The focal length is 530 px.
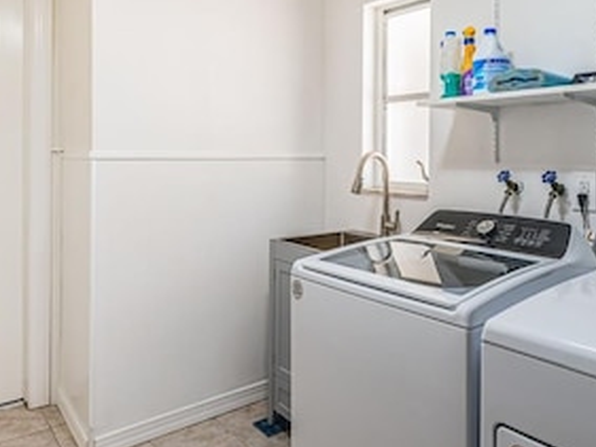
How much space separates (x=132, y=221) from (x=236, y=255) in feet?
1.77

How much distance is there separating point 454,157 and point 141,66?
1421mm

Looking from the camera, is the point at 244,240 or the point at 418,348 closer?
the point at 418,348

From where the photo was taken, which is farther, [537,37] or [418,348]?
[537,37]

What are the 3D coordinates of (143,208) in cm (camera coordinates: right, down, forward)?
(-66, -8, 246)

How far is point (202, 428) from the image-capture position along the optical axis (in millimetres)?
2655

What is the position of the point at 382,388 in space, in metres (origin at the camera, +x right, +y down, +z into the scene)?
(0.23, 0.41, 1.40)

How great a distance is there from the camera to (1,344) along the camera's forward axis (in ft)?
9.50

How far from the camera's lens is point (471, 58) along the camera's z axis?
1.93 m

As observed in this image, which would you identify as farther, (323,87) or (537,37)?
(323,87)

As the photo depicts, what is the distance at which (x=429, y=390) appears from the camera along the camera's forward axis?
1.26 metres

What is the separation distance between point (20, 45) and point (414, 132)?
78.3 inches

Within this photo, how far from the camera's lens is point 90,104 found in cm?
229

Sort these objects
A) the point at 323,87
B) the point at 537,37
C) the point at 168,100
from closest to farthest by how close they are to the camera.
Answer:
the point at 537,37
the point at 168,100
the point at 323,87

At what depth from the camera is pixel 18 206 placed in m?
2.84

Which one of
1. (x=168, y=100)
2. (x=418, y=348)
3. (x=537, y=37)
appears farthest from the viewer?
(x=168, y=100)

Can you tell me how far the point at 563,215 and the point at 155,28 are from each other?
1870mm

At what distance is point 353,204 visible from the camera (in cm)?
280

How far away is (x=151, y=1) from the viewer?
2.35m

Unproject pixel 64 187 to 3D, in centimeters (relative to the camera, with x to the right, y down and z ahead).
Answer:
(-110, -20, 274)

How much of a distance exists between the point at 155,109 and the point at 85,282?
31.2 inches

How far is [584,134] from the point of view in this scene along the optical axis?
1.68 metres

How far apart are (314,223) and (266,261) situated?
1.19 feet
